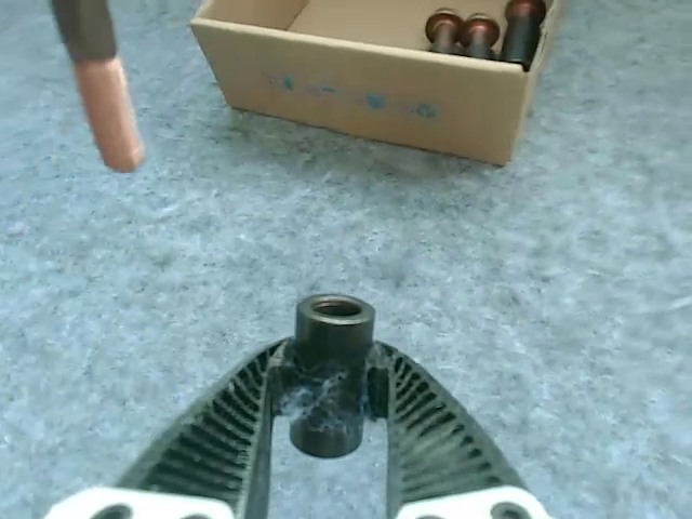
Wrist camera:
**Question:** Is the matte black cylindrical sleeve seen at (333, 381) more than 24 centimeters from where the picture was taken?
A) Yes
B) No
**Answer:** B)

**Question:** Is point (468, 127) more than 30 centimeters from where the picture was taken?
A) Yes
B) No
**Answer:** B)

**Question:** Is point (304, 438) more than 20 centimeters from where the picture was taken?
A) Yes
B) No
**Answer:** B)

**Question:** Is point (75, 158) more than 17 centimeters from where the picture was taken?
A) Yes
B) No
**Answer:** A)

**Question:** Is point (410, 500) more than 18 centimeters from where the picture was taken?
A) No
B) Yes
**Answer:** A)

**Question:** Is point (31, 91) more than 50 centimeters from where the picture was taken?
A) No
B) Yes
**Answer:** A)

